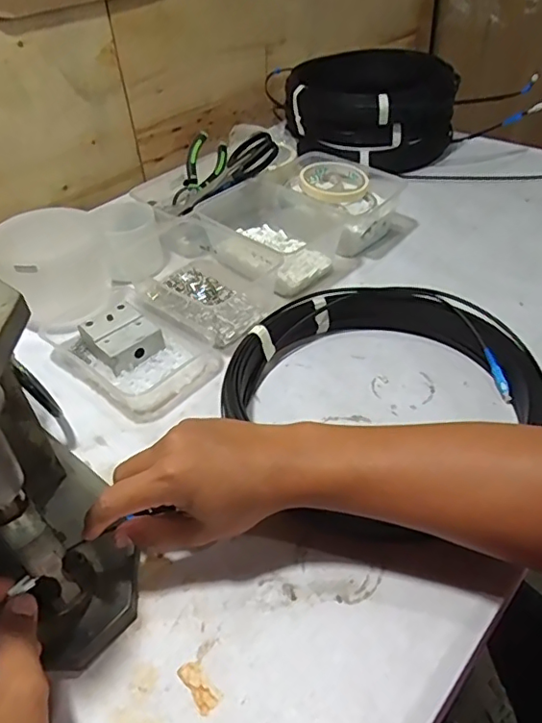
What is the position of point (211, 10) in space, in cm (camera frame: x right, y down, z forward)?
(-10.9, -65.0, 100.4)

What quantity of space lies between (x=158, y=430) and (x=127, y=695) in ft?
0.745

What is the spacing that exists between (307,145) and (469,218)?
0.994ft

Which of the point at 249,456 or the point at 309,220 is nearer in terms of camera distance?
the point at 249,456

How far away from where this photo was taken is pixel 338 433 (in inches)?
14.97

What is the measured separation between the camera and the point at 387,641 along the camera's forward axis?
35.6 cm

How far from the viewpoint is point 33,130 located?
85.6cm

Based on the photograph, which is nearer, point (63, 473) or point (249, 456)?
point (249, 456)

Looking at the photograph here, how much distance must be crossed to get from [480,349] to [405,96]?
1.868 ft

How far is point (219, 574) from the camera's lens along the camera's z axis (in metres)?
0.402

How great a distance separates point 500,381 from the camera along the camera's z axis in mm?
508

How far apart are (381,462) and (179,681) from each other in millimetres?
191

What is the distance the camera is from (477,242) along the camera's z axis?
701 mm

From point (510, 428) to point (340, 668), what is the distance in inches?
7.48

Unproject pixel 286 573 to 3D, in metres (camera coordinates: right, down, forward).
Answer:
(0.012, 0.155, 0.397)

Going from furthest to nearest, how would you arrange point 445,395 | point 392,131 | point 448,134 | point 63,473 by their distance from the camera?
point 448,134 → point 392,131 → point 445,395 → point 63,473

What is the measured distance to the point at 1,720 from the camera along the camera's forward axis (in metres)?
0.274

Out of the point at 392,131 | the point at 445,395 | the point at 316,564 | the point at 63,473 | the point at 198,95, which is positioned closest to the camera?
the point at 316,564

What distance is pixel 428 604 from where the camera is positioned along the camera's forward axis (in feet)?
1.212

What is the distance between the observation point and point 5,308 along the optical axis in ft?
0.940

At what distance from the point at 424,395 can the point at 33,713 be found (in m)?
0.390

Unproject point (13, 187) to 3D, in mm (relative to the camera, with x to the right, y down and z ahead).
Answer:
(-411, -277, 867)

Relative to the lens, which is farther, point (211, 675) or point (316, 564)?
point (316, 564)
